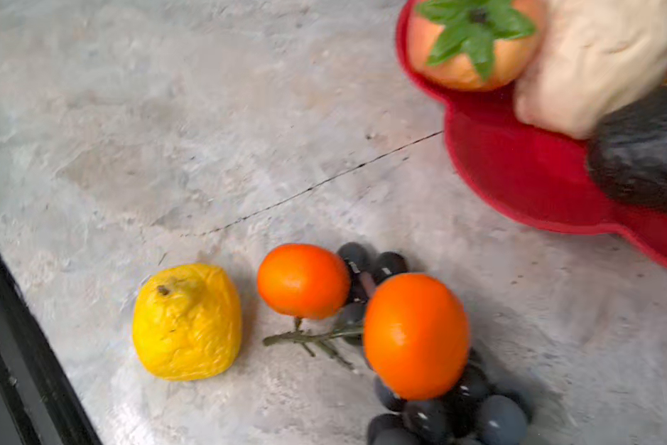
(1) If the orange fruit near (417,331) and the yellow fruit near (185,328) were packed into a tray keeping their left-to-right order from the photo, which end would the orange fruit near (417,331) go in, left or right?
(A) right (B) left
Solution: A
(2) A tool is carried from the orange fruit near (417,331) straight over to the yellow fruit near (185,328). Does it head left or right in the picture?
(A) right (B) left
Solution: B
